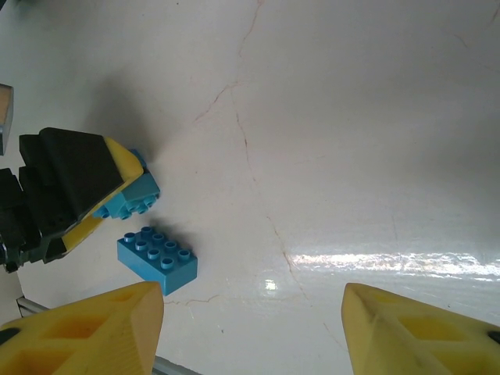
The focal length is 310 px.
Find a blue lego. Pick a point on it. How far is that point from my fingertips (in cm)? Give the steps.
Where the fingertips would meet: at (252, 297), depth ≈ 9.4 cm
Blue lego: at (155, 257), depth ≈ 23.2 cm
Ahead = object depth − fingertip depth = 23.2 − 9.4 = 13.8 cm
Right of the fingertips ≈ -7.2 cm
Down from the fingertips ≈ 1.9 cm
Total distance = √(ahead² + right² + down²) = √(13.8² + (-7.2)² + 1.9²) = 15.7 cm
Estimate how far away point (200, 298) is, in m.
0.25
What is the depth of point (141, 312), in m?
0.08
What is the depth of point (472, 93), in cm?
11.4
